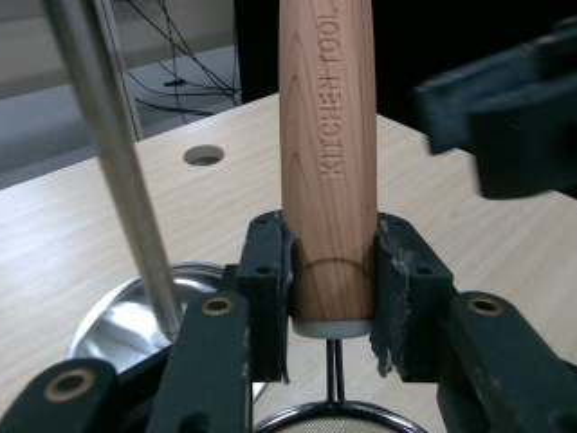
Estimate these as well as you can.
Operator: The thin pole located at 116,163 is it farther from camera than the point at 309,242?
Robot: yes
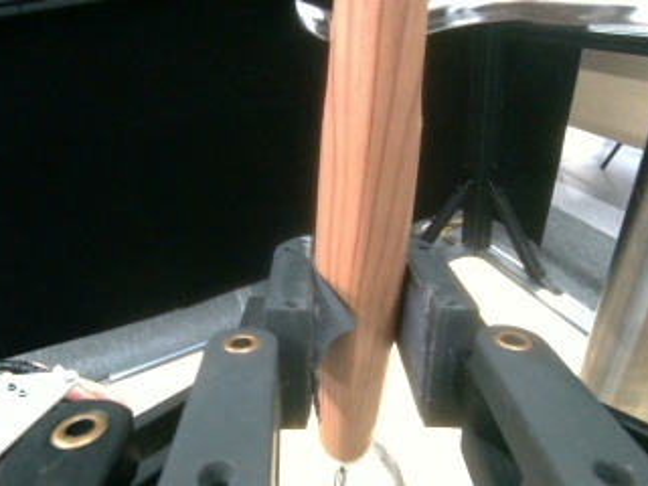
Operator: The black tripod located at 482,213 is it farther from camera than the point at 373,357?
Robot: yes
